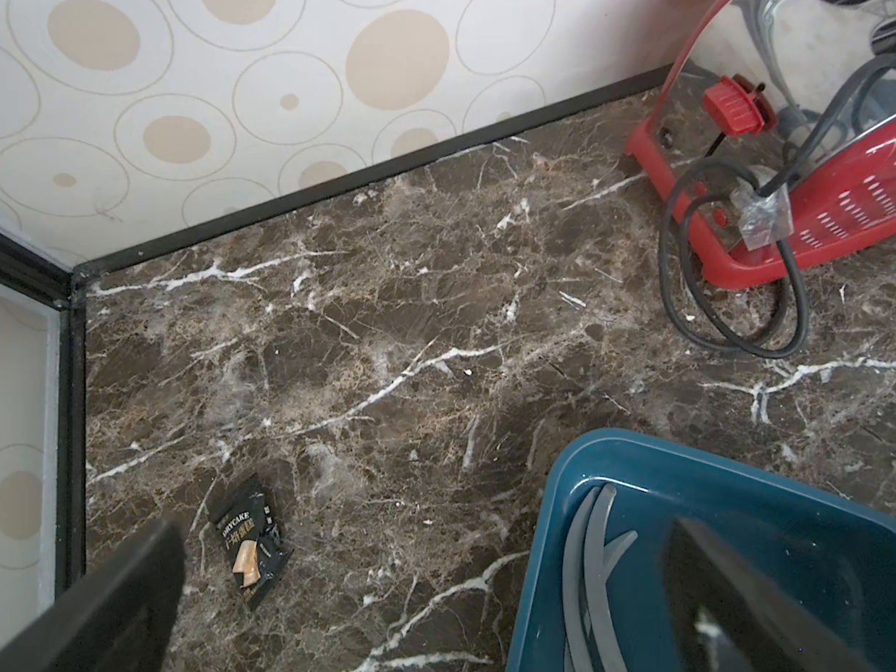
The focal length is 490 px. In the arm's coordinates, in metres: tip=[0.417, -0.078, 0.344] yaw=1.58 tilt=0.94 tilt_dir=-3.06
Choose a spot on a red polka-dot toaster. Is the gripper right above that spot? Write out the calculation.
Red polka-dot toaster: pixel (895, 54)
Where the gripper would land: (469, 535)
Gap right in the image ≈ 0.288 m
Gap up in the image ≈ 0.252 m
Image right, in the arm's axes = (cos(yaw), sin(yaw)) = (cos(1.58), sin(1.58)) = (-0.009, 1.000)
Image up, in the arm's axes = (-sin(yaw), cos(yaw)) = (-1.000, -0.009)
Move = gap right × image right + gap up × image up = 0.288 × (-0.009, 1.000) + 0.252 × (-1.000, -0.009) = (-0.255, 0.286) m
Target = tip + move = (0.417, -0.078) + (-0.255, 0.286) = (0.162, 0.208) m
Length of the move = √((-0.255)² + 0.286²) = 0.383 m
Lined up (within 0.02 m)? 0.383 ≥ 0.02, so no
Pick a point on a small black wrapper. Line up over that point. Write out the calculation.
Small black wrapper: pixel (243, 521)
Where the gripper would land: (469, 535)
Gap right in the image ≈ -0.180 m
Gap up in the image ≈ 0.012 m
Image right, in the arm's axes = (cos(yaw), sin(yaw)) = (cos(1.58), sin(1.58)) = (-0.009, 1.000)
Image up, in the arm's axes = (-sin(yaw), cos(yaw)) = (-1.000, -0.009)
Move = gap right × image right + gap up × image up = -0.180 × (-0.009, 1.000) + 0.012 × (-1.000, -0.009) = (-0.010, -0.180) m
Target = tip + move = (0.417, -0.078) + (-0.010, -0.180) = (0.407, -0.258) m
Length of the move = √((-0.010)² + (-0.180)²) = 0.180 m
Already lined up (within 0.02 m)? 0.180 ≥ 0.02, so no
